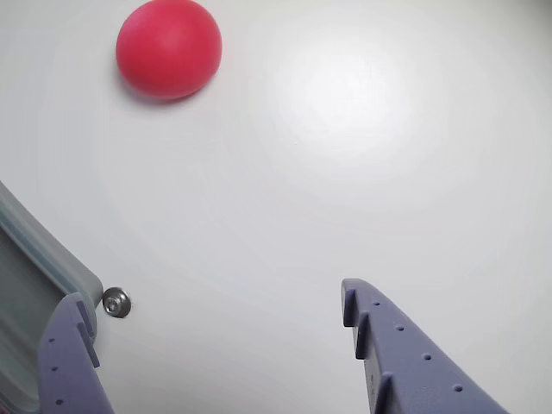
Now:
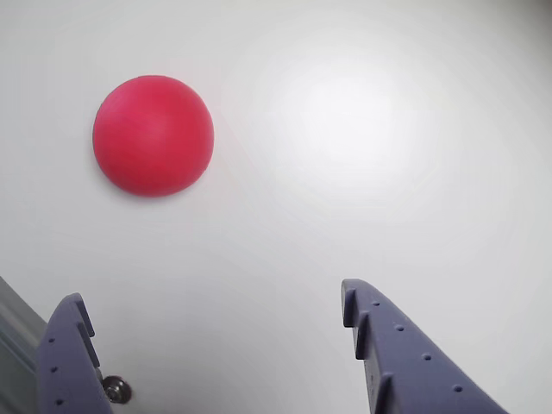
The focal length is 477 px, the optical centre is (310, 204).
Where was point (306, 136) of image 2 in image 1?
[300, 60]
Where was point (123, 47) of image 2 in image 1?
out of view
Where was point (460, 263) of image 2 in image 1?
[443, 174]
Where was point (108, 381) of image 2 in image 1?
[109, 292]
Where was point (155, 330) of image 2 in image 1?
[158, 239]
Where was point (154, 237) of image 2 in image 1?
[162, 150]
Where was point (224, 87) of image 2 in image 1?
[229, 21]
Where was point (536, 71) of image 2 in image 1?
[506, 11]
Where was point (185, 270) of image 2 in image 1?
[188, 178]
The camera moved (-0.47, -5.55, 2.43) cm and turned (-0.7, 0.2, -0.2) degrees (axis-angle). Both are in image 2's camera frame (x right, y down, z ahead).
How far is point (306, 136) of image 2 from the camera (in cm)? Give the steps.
Match in image 1: (300, 60)
Lens distortion: too large to triangulate
Estimated depth ≈ 25.5 cm
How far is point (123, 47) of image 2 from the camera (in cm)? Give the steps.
Match in image 1: out of view, so can't triangulate
Estimated depth ≈ 25.2 cm
